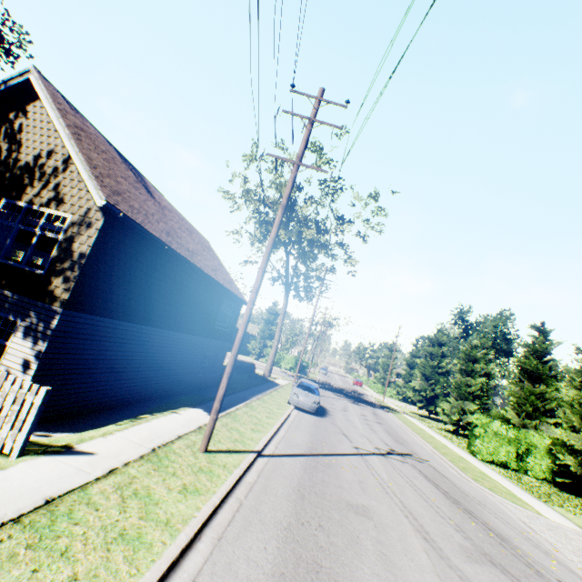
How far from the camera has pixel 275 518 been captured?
5918 millimetres

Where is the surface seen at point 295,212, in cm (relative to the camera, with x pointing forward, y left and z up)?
(2711, -38, 733)

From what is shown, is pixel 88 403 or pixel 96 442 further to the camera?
pixel 88 403

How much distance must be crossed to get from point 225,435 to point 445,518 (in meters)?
6.90

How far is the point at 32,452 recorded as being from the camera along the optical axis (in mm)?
5668

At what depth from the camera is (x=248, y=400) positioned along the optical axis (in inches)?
621

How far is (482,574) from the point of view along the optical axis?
6145mm

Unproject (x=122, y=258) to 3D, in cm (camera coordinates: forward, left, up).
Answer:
(1030, 597, 114)

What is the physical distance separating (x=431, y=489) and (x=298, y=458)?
16.9 feet

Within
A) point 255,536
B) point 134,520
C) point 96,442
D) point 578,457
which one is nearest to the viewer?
point 134,520

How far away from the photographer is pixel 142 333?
40.7 feet

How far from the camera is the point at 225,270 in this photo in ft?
79.8

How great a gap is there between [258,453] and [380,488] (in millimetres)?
4026

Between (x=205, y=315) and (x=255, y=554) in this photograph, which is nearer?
(x=255, y=554)

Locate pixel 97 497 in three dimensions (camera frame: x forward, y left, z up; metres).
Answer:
(4.79, 3.18, -3.40)

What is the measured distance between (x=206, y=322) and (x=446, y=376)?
2344 inches

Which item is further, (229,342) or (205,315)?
(229,342)

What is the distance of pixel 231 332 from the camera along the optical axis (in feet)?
74.8

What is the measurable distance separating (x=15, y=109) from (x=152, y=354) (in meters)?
10.8

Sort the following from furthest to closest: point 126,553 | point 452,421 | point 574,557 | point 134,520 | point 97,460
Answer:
1. point 452,421
2. point 574,557
3. point 97,460
4. point 134,520
5. point 126,553

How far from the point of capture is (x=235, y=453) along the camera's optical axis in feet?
27.1

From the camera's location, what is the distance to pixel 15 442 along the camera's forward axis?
17.5ft

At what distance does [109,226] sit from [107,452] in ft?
22.0
